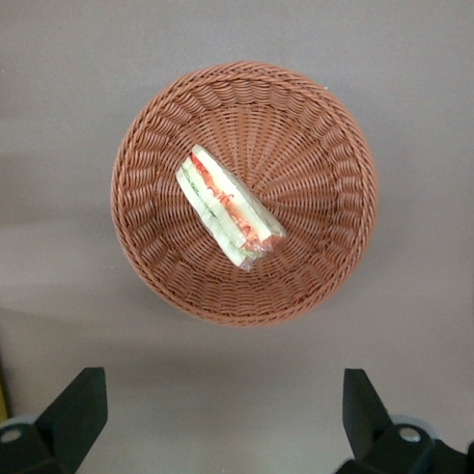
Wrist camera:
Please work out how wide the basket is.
288 millimeters
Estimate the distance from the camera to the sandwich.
398 millimeters
